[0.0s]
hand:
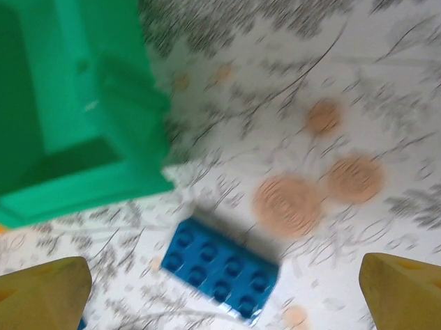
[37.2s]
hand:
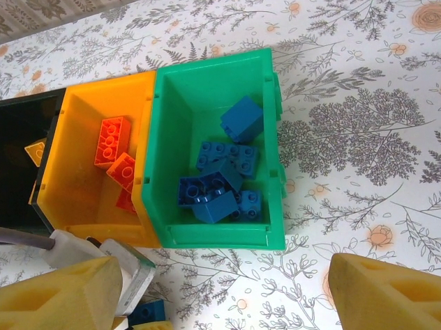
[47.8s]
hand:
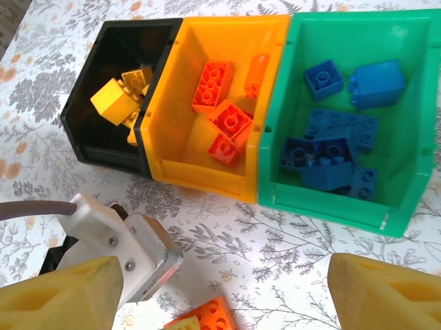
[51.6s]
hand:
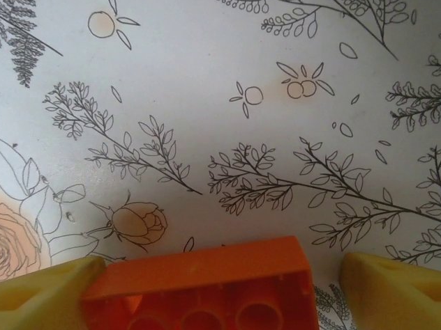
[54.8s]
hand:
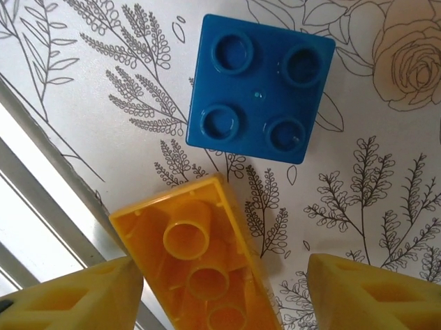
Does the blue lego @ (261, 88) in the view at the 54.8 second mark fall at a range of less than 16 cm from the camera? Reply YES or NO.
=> YES
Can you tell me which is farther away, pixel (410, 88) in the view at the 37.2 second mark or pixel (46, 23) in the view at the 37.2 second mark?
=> My answer is pixel (46, 23) in the view at the 37.2 second mark.
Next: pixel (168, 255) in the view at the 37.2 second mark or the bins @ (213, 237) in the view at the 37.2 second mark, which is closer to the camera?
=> The nearer one is the bins @ (213, 237) in the view at the 37.2 second mark.
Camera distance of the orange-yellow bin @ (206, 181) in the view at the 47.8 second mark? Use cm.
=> 27.4 cm, roughly.
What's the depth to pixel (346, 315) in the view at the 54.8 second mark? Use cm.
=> Pixel (346, 315) in the view at the 54.8 second mark sits about 6.7 cm away.
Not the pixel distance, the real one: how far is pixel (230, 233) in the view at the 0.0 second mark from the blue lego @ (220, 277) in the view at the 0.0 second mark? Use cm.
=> That's roughly 2.7 cm.
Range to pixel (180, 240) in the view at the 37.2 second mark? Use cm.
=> Maybe 26.1 cm.
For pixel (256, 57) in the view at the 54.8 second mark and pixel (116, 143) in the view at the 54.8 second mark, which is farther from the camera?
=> I think pixel (116, 143) in the view at the 54.8 second mark.
